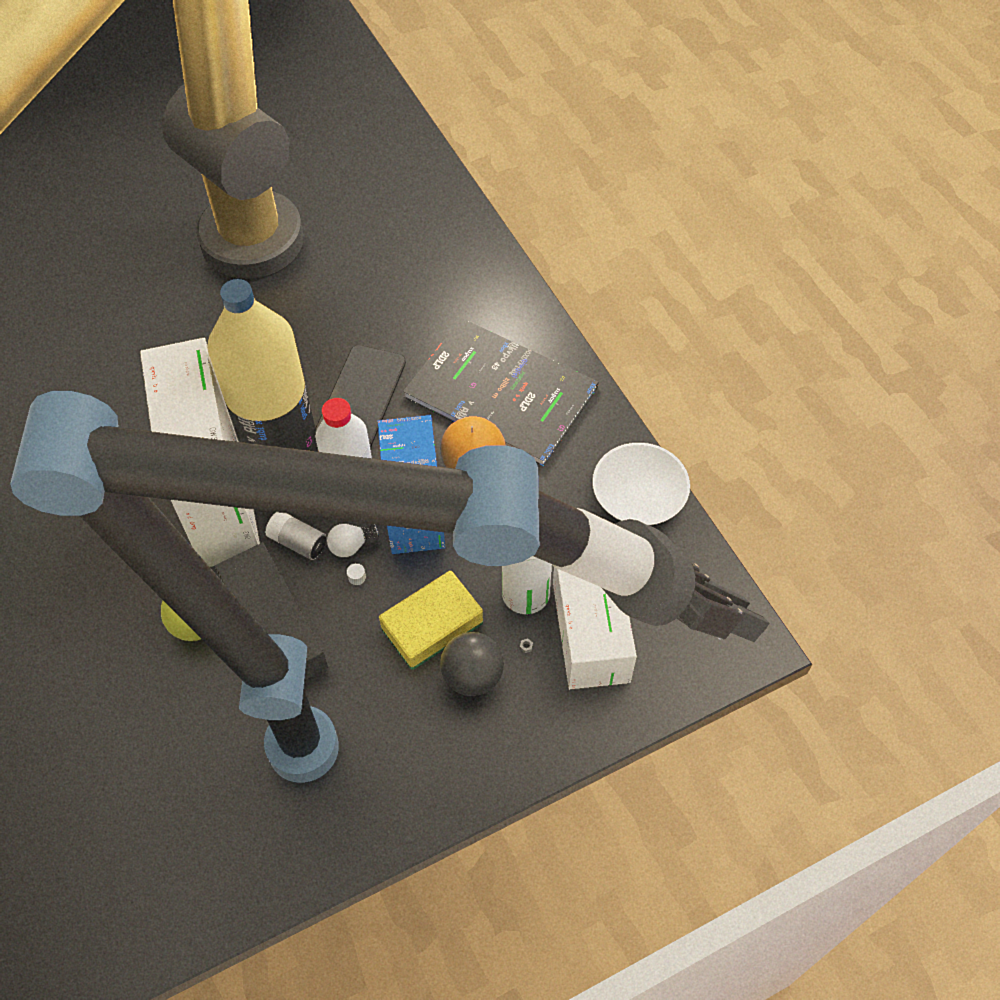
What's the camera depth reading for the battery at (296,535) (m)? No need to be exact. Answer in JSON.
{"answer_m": 1.3}
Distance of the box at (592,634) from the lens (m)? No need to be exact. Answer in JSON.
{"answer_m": 1.2}
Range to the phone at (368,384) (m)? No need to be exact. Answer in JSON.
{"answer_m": 1.5}
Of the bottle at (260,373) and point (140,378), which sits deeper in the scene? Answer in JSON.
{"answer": "point (140,378)"}
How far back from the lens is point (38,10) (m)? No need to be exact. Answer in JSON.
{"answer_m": 1.1}
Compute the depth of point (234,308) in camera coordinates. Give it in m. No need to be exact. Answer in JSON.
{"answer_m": 1.2}
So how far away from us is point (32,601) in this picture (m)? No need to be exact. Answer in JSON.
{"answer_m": 1.3}
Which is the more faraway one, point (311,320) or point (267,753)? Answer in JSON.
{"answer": "point (311,320)"}
